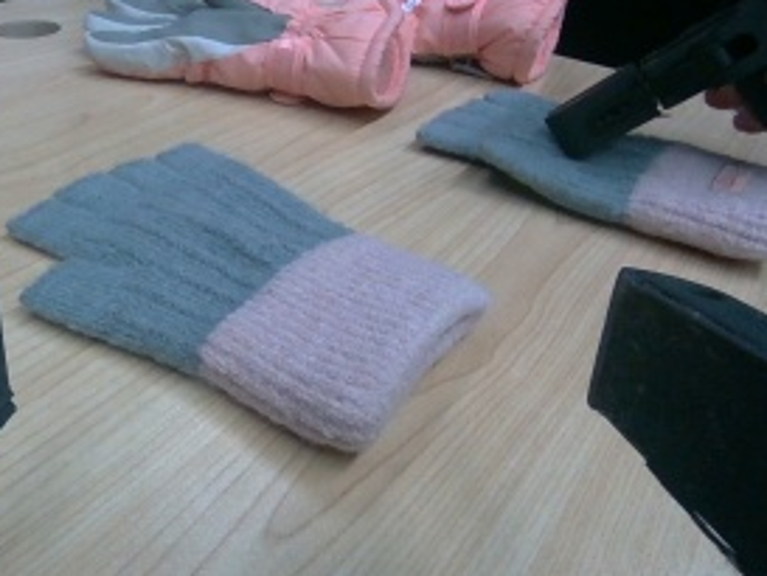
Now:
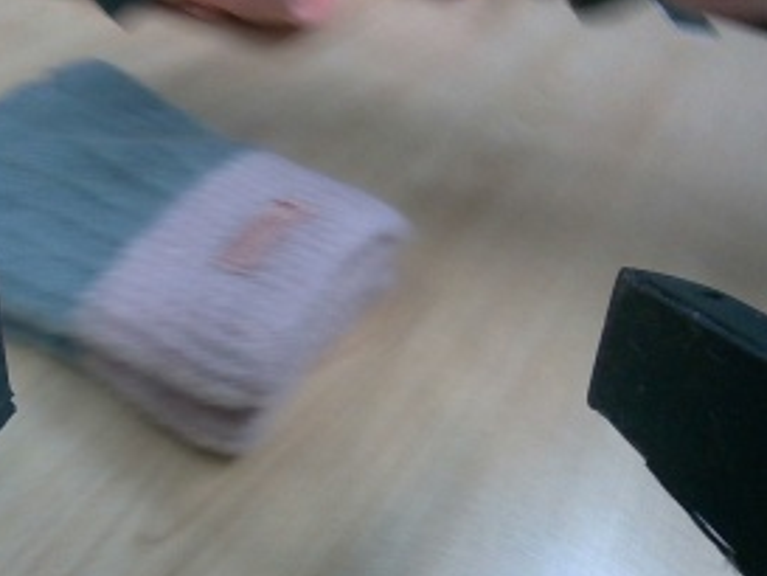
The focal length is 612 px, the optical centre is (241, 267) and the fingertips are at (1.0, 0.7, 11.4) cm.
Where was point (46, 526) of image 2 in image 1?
[176, 520]
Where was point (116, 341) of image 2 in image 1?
[241, 381]
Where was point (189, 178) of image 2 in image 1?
[292, 249]
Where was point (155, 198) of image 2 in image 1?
[262, 263]
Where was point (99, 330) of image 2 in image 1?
[225, 372]
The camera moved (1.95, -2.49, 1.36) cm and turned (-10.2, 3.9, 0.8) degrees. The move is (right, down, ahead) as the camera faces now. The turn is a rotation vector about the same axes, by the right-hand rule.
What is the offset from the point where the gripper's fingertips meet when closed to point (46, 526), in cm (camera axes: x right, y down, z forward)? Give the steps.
Match in image 1: (176, 520)
Lens distortion: small
With the camera's turn undone = (176, 520) rotated by (10.2, -3.9, -0.8) degrees = (141, 403)
Parallax in y = 403 - 526 = -123 px
Pixels from centre = 403 - 267 = 136 px
Depth = (focal length · move down - pixels from centre · move ahead) / parallax = (612 · (-2.49) - 136 · 1.36) / (-123) = (-1523.88 - 184.96) / (-123) = -1708.84 / (-123) = 13.9 cm
Right of the camera = (x - centre x) · depth / focal length = (46 - 241) · 13.9 / 612 = -4.4 cm
Down from the camera = (y - centre y) · depth / focal length = (526 - 267) · 13.9 / 612 = 5.9 cm
From the fingertips = (right, down, depth) - fingertips = (-4.4, 5.9, 13.9) - (1.0, 0.7, 11.4) = (-5.4, 5.2, 2.5) cm
Between the fingers? no
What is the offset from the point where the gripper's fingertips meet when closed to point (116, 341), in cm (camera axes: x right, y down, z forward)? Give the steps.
Match in image 1: (241, 381)
Lens distortion: small
With the camera's turn undone = (241, 381) rotated by (10.2, -3.9, -0.8) degrees = (200, 271)
Parallax in x = 200 - 116 = 84 px
Pixels from centre = 200 - 241 = -41 px
Depth = (focal length · move right - pixels from centre · move ahead) / parallax = (612 · 1.95 - (-41) · 1.36) / 84 = (1193.4 - (-55.76)) / 84 = 1249.16 / 84 = 14.9 cm
Right of the camera = (x - centre x) · depth / focal length = (116 - 241) · 14.9 / 612 = -3.0 cm
Down from the camera = (y - centre y) · depth / focal length = (341 - 267) · 14.9 / 612 = 1.8 cm
From the fingertips = (right, down, depth) - fingertips = (-3.0, 1.8, 14.9) - (1.0, 0.7, 11.4) = (-4.0, 1.1, 3.5) cm
Between the fingers? no
